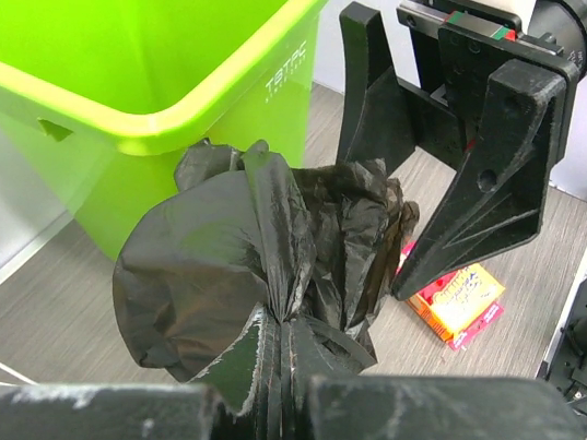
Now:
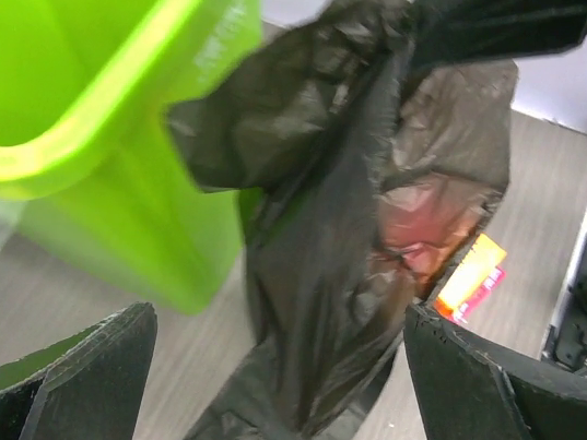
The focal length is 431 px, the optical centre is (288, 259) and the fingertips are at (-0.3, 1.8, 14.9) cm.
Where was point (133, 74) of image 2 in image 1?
[231, 79]
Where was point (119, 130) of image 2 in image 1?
[212, 117]
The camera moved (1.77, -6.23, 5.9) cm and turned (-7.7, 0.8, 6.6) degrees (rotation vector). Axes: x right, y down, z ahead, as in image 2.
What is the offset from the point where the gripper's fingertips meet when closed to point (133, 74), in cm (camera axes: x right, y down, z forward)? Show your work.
Match in image 1: (231, 79)
Lens distortion: small
With the camera's turn undone = (231, 79) rotated by (7.7, -0.8, -6.6) degrees = (195, 15)
Disparity in x = 195 − 133 = 62 px
Pixels from centre = 195 − 288 = -93 px
Depth = (focal length × move right − pixels from centre × move ahead) / disparity = (431 × 1.77 − (-93) × 5.9) / 62 = (762.87 − (-548.7)) / 62 = 1311.57 / 62 = 21.2 cm
Right of the camera ≈ -7.7 cm
Down from the camera ≈ -9.2 cm
From the fingertips = (right, down, depth) − fingertips = (-7.7, -9.2, 21.2) − (-0.3, 1.8, 14.9) = (-7.4, -11.0, 6.3) cm
Between the fingers? no
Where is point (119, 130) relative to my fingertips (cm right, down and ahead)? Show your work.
Match in image 1: (212, 117)
Lens distortion: small
With the camera's turn undone = (212, 117) rotated by (7.7, -0.8, -6.6) degrees = (181, 60)
Disparity in y = 60 − 130 = -70 px
Pixels from centre = 60 − 259 = -199 px
Depth = (focal length × move down − pixels from centre × move ahead) / disparity = (431 × (-6.23) − (-199) × 5.9) / (-70) = (-2685.13 − (-1174.1)) / (-70) = -1511.03 / (-70) = 21.6 cm
Right of the camera = (x − centre x) × depth / focal length = (119 − 288) × 21.6 / 431 = -8.5 cm
Down from the camera = (y − centre y) × depth / focal length = (130 − 259) × 21.6 / 431 = -6.5 cm
From the fingertips = (right, down, depth) − fingertips = (-8.5, -6.5, 21.6) − (-0.3, 1.8, 14.9) = (-8.2, -8.3, 6.7) cm
Between the fingers? no
